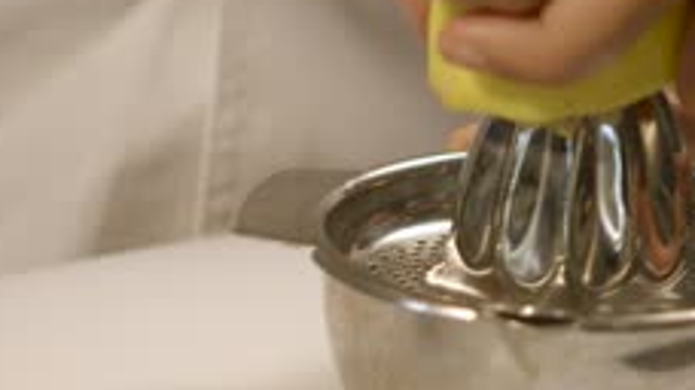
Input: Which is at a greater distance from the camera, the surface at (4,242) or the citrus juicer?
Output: the surface at (4,242)
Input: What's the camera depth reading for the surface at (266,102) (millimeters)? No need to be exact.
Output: around 735 mm
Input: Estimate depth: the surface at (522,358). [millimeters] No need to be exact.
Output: around 556 mm
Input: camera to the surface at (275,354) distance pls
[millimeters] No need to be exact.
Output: around 656 mm
